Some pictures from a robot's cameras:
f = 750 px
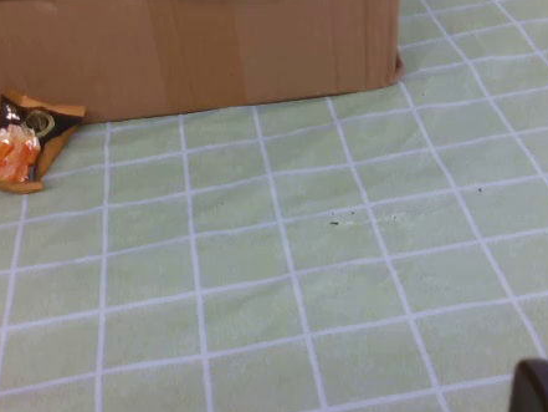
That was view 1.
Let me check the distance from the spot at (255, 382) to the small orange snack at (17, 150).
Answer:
About 8.6 in.
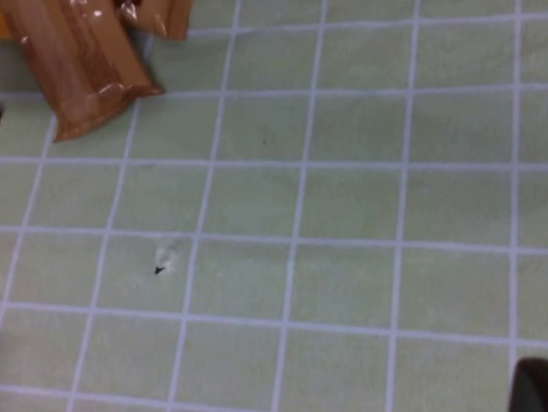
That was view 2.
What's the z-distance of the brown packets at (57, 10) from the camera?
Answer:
About 16.0 in.
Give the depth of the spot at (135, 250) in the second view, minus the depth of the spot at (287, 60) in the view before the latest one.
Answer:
-4.0 in.
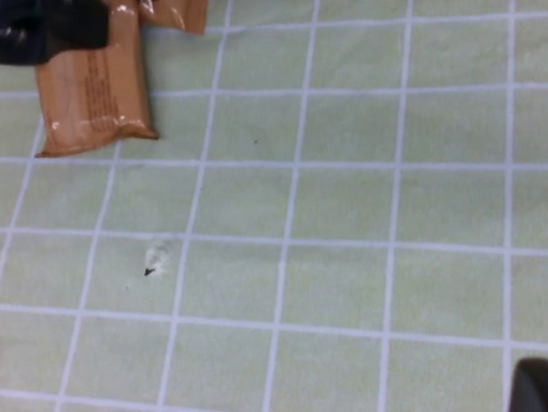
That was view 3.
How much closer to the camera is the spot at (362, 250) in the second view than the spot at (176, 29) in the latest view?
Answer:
2.7 in.
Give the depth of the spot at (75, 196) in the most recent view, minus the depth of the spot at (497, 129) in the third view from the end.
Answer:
-2.6 in.
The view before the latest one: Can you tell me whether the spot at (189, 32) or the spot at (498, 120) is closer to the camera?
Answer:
The spot at (498, 120).
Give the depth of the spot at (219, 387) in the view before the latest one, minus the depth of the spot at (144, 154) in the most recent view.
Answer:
-2.0 in.
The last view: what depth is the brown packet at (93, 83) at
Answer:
About 15.2 in.
